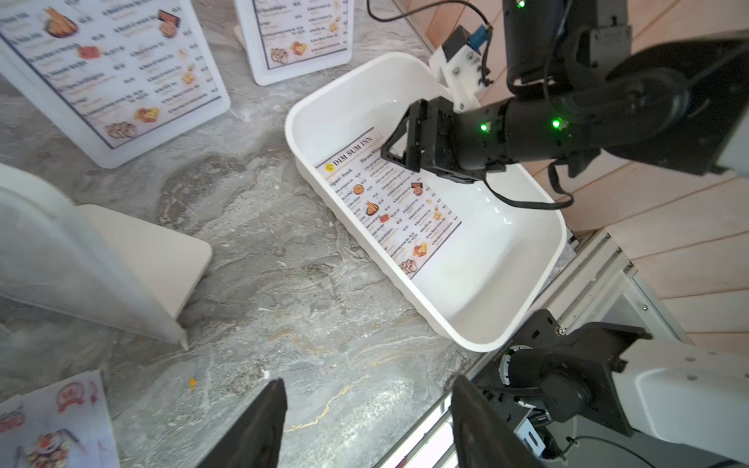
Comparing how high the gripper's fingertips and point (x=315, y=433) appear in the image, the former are higher.
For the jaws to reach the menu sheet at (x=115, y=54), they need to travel 24.1cm left, 12.3cm up and 23.7cm forward.
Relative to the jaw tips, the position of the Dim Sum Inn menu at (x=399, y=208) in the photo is higher.
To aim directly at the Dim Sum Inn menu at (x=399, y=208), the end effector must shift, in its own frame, down.
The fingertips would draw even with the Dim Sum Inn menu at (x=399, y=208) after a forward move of 29.6cm.
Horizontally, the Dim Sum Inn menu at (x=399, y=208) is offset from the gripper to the right.
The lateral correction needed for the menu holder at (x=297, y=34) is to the left.
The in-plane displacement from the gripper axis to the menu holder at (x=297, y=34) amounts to 9.7cm left and 16.1cm up.
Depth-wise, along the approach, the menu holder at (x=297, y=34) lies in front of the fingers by 38.2cm.
